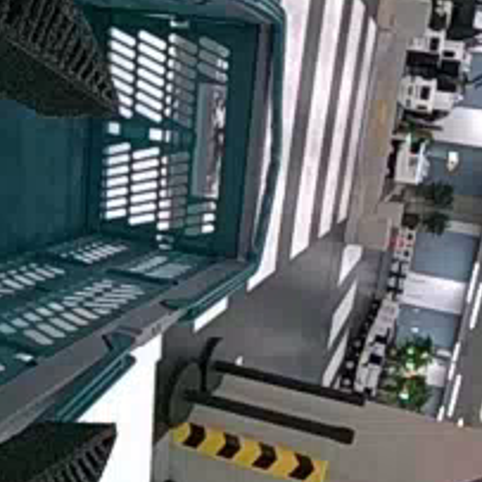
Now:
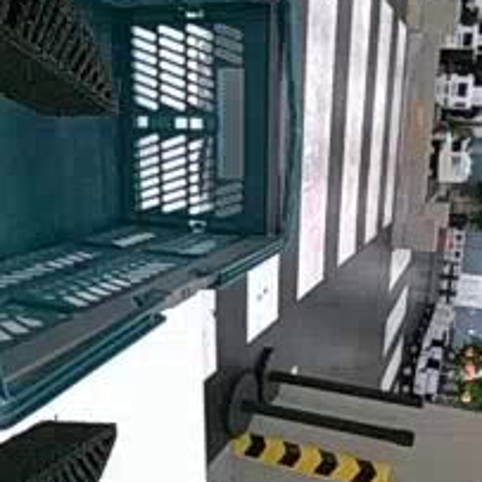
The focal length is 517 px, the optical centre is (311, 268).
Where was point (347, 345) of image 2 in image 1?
[292, 336]
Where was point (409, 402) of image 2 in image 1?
[351, 399]
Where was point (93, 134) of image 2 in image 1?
[61, 138]
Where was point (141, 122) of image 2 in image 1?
[112, 128]
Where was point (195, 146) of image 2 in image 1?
[169, 160]
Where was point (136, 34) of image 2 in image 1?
[114, 36]
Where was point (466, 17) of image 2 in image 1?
[435, 22]
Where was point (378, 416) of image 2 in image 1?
[320, 412]
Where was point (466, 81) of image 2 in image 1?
[429, 85]
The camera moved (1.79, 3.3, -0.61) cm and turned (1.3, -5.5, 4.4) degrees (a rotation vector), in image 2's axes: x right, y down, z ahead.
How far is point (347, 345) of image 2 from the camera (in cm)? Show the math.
In image 1: (292, 336)
Lens distortion: small
With the camera's turn undone = (292, 336) rotated by (-1.3, 5.5, -4.4) degrees = (347, 347)
Disparity in y = 347 − 345 = 2 px, too small to triangulate
Depth ≈ 493.4 cm
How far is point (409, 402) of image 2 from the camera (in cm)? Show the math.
In image 1: (351, 399)
Lens distortion: small
With the camera's turn undone = (351, 399) rotated by (-1.3, 5.5, -4.4) degrees = (412, 408)
Disparity in y = 408 − 402 = 6 px, too small to triangulate
Depth ≈ 274.6 cm
